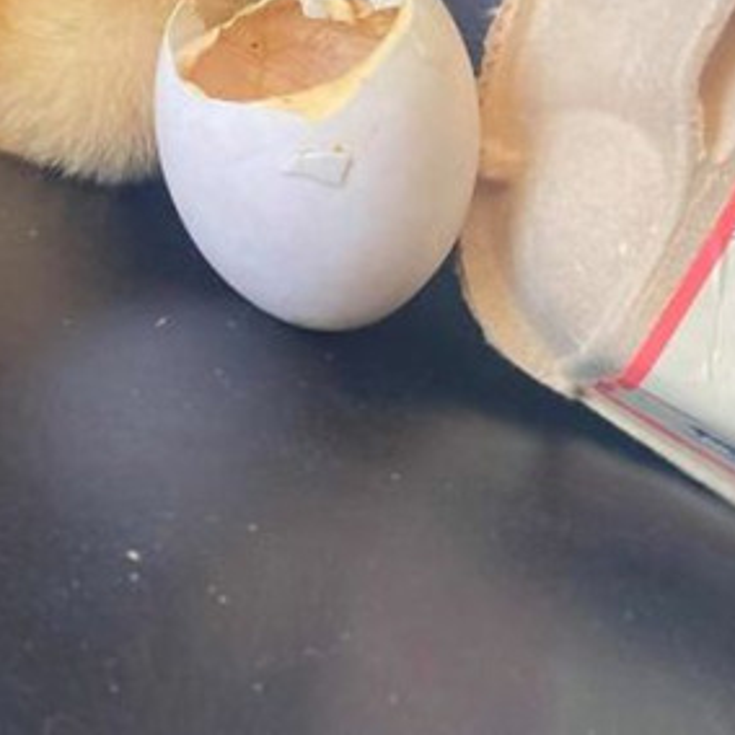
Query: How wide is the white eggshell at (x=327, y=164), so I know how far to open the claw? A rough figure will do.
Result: 5 centimetres
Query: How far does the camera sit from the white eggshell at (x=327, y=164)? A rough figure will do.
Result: 50 centimetres
